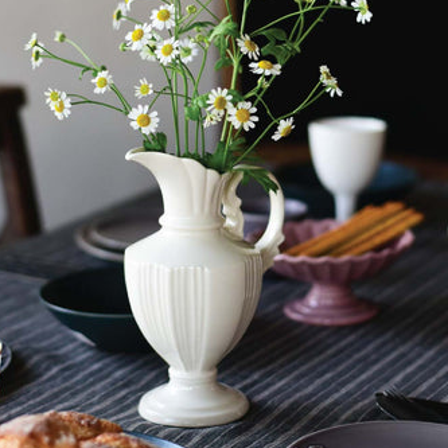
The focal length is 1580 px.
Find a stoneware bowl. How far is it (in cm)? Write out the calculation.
Location: (332, 276)
Edge pixels: (276, 272), (412, 242)
Span in pixels = √((412 - 276)² + (272 - 242)²) = 139 px
Physical span ≈ 13.2 cm
Depth = focal length × physical span / span in pixels = 1580 × 13.2 / 139 = 150.0 cm
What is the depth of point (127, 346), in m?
1.384
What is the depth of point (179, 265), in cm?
121.4
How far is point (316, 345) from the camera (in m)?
1.428
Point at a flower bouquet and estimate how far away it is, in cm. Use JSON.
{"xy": [193, 42], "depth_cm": 119.3}
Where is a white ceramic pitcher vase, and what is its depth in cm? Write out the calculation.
Location: (195, 287)
Edge pixels: (190, 424), (201, 166)
Span in pixels = √((201 - 190)² + (424 - 166)²) = 258 px
Physical span ≈ 20.2 cm
Depth = focal length × physical span / span in pixels = 1580 × 20.2 / 258 = 123.7 cm
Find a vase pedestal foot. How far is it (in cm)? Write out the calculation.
Location: (193, 401)
Edge pixels: (139, 402), (248, 402)
Span in pixels = 248 - 139 = 109 px
Physical span ≈ 8.6 cm
Depth = focal length × physical span / span in pixels = 1580 × 8.6 / 109 = 124.7 cm
